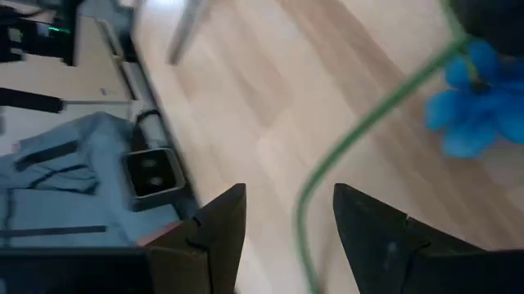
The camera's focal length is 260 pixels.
Prompt: From the camera's view, is the claim 'the thin green stem at 322,168 is not left of the blue blossom at 474,106' mistaken?
Response: yes

Prompt: If only the right half of the picture were kept, would the blue blossom at 474,106 be cropped out?
Response: no

Prompt: With a dark bar growing down from the image's top, would the thin green stem at 322,168 stay uncovered longer than the blue blossom at 474,106?
Response: yes

